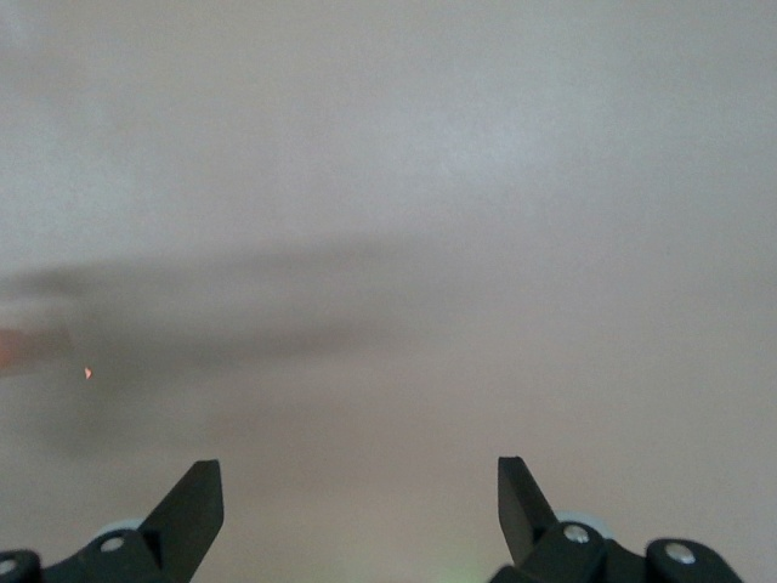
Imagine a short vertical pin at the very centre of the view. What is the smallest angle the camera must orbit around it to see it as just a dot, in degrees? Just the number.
13

